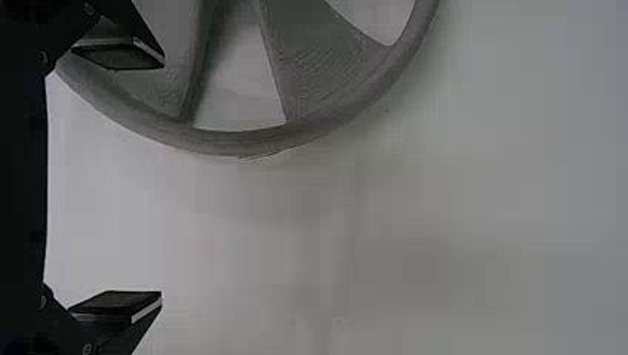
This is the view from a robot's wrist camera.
<question>What is the distance between the surface at (85, 284) and the surface at (588, 278), measured point to point?</question>
<answer>0.411 m</answer>
<question>What is the distance between the surface at (231, 235) and the surface at (514, 195), measured point to point?</question>
<answer>0.232 m</answer>
<question>What is the distance between the surface at (387, 42) and the surface at (446, 240), measured point to point?</question>
<answer>0.164 m</answer>
<question>Distance of the surface at (446, 240) from the lens?</question>
<answer>0.258 m</answer>
<question>For this image, determine the depth of the surface at (85, 284).</question>
<answer>0.250 m</answer>
<question>depth of the surface at (350, 333)</question>
<answer>0.256 m</answer>
<question>From the camera, how far is the surface at (387, 42)?</question>
<answer>0.247 m</answer>
